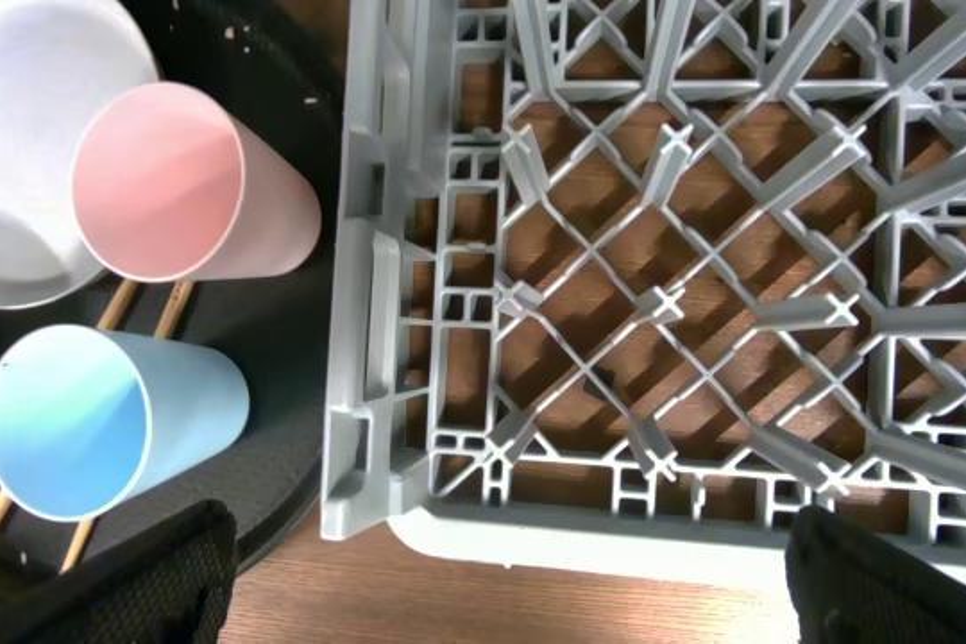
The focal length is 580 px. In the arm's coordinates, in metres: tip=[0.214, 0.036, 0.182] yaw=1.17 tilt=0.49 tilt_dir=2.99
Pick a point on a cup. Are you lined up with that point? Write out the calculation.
Cup: at (113, 408)
Where the gripper would land: (561, 410)
Offset right in the image ≈ -0.214 m
Offset up in the image ≈ 0.000 m
Image right, in the arm's axes = (cos(yaw), sin(yaw)) = (cos(1.17), sin(1.17)) = (0.390, 0.921)
Image up, in the arm's axes = (-sin(yaw), cos(yaw)) = (-0.921, 0.390)
Move = offset right × image right + offset up × image up = -0.214 × (0.390, 0.921) + 0.000 × (-0.921, 0.390) = (-0.083, -0.197) m
New position = tip + move = (0.214, 0.036) + (-0.083, -0.197) = (0.131, -0.161) m
Distance to move = √((-0.083)² + (-0.197)²) = 0.214 m
Lined up (within 0.02 m)? 0.214 ≥ 0.02, so no
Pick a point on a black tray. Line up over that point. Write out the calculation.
Black tray: at (256, 319)
Where the gripper would land: (561, 410)
Offset right in the image ≈ -0.161 m
Offset up in the image ≈ 0.045 m
Image right, in the arm's axes = (cos(yaw), sin(yaw)) = (cos(1.17), sin(1.17)) = (0.390, 0.921)
Image up, in the arm's axes = (-sin(yaw), cos(yaw)) = (-0.921, 0.390)
Move = offset right × image right + offset up × image up = -0.161 × (0.390, 0.921) + 0.045 × (-0.921, 0.390) = (-0.104, -0.131) m
New position = tip + move = (0.214, 0.036) + (-0.104, -0.131) = (0.110, -0.095) m
Distance to move = √((-0.104)² + (-0.131)²) = 0.167 m
Lined up to begin with (within 0.02 m)? 0.167 ≥ 0.02, so no
